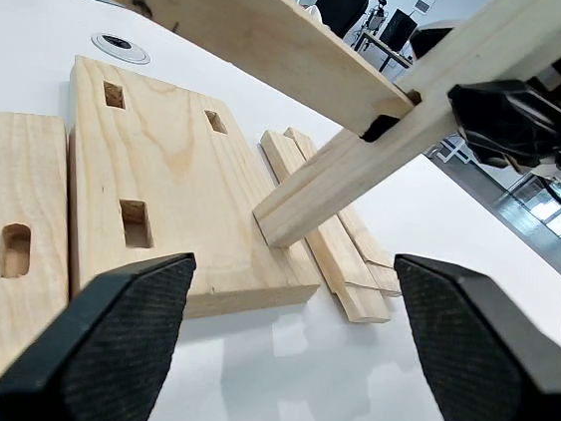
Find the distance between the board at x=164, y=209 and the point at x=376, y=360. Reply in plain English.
Taking depth into account, the board at x=164, y=209 and the point at x=376, y=360 are 16.3 centimetres apart.

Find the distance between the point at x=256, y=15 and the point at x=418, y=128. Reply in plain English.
Taking depth into account, the point at x=256, y=15 and the point at x=418, y=128 are 8.2 centimetres apart.

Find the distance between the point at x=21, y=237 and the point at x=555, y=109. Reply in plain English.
Taking depth into account, the point at x=21, y=237 and the point at x=555, y=109 are 22.5 centimetres apart.

